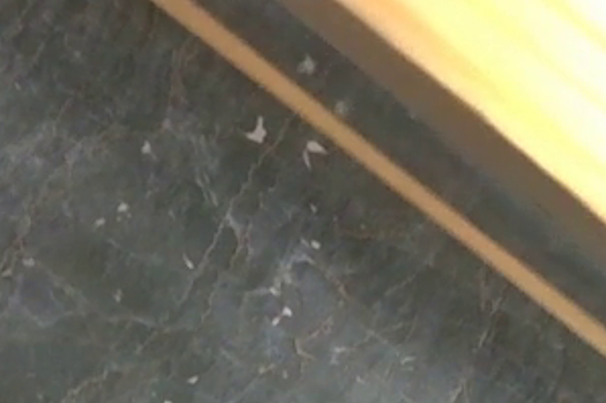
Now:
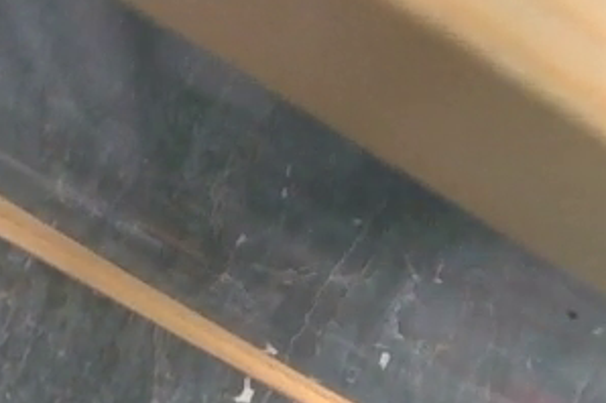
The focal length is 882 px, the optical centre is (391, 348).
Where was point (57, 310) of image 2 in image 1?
[76, 15]
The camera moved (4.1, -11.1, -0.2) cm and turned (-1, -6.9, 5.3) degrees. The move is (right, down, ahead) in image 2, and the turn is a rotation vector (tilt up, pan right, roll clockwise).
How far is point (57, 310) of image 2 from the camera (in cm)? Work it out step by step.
In image 1: (76, 15)
Lens distortion: small
Without the rotation = (76, 15) rotated by (1, 6.9, -5.3) degrees = (161, 35)
Disparity in y = 35 - 310 = -275 px
Pixels from centre = 35 - 348 = -313 px
Depth = (focal length * move down - pixels from centre * move ahead) / disparity = (882 * (-11.1) - (-313) * (-0.2)) / (-275) = (-9790.2 - 62.6) / (-275) = -9852.8 / (-275) = 35.8 cm
